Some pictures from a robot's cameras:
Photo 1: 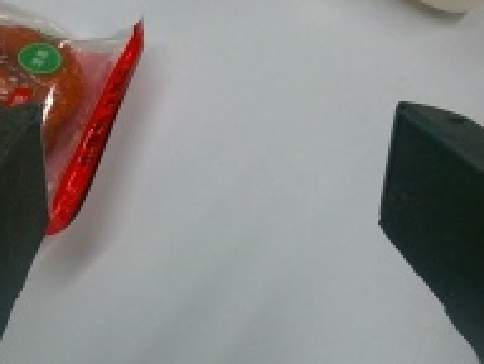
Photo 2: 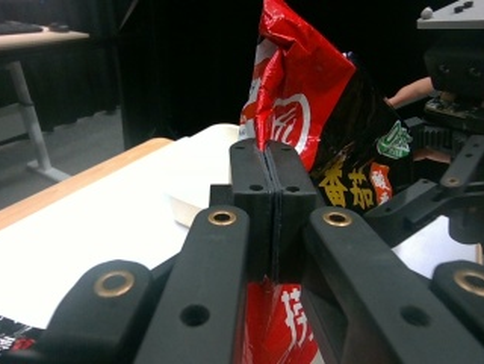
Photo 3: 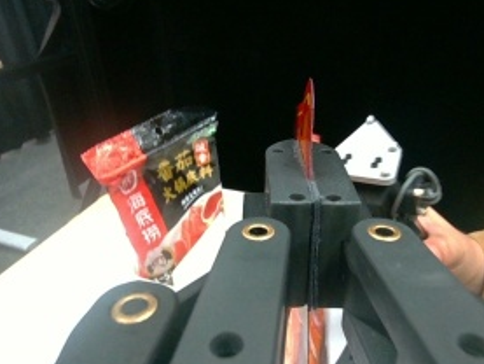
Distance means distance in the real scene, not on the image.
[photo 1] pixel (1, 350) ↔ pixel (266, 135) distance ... 5in
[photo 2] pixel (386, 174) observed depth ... 7in
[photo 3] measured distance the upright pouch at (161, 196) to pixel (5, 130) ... 90in
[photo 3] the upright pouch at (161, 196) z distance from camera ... 17in
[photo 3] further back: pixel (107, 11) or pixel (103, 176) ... pixel (107, 11)
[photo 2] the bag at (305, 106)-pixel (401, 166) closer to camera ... the bag at (305, 106)
